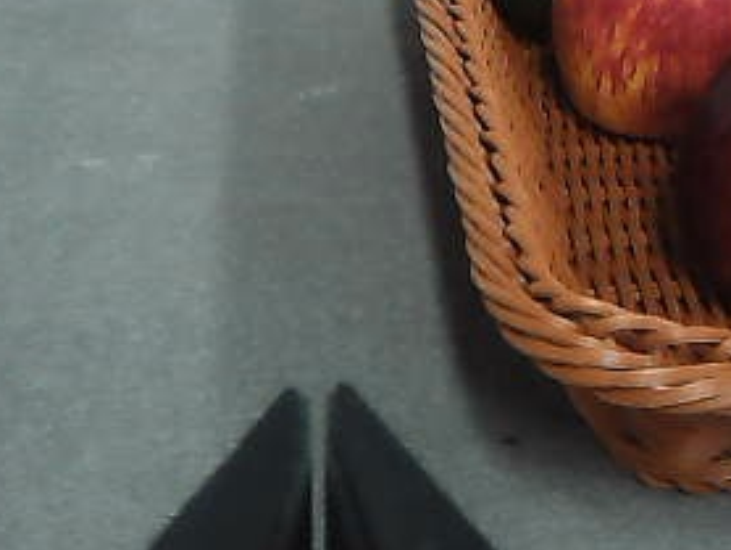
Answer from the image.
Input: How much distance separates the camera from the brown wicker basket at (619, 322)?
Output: 22.2 cm
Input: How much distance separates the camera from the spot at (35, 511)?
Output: 26.6 cm
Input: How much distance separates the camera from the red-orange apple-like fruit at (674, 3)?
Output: 32.0 cm
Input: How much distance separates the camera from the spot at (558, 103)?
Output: 37.5 cm
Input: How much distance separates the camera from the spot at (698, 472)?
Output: 26.2 cm
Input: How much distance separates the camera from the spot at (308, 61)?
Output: 42.0 cm
